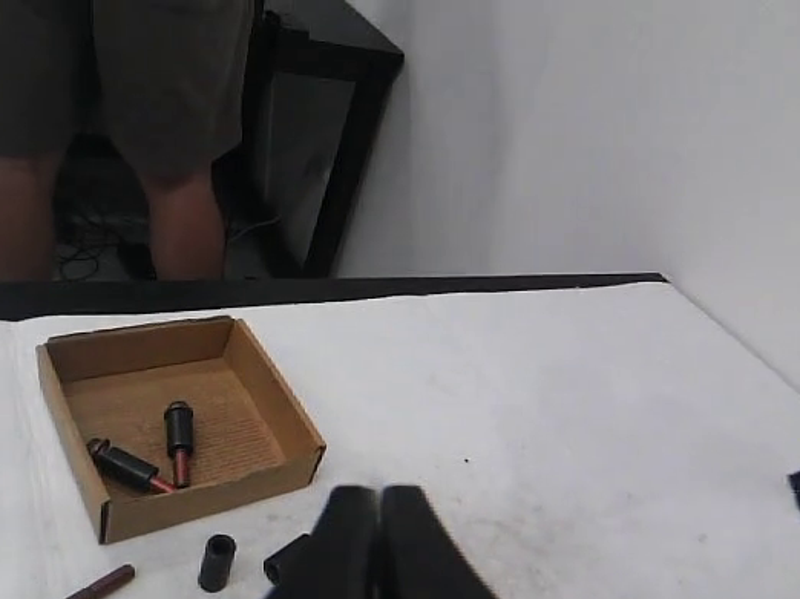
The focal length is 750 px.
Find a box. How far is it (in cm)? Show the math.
Position in the image: (276, 403)
Edge pixels: (63, 446), (285, 381)
Apparent size = √((285 - 63)² + (446 - 381)²) = 231 px
True size ≈ 15.8 cm
Distance = focal length × true size / apparent size = 750 × 15.8 / 231 = 51.3 cm
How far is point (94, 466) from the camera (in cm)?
45.9
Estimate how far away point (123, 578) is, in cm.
44.5
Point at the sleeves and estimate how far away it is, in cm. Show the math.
Position in the image: (216, 562)
Edge pixels: (209, 591), (224, 535)
Apparent size = √((224 - 209)² + (591 - 535)²) = 58 px
True size ≈ 3.5 cm
Distance = focal length × true size / apparent size = 750 × 3.5 / 58 = 45.3 cm
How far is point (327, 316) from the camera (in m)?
0.72
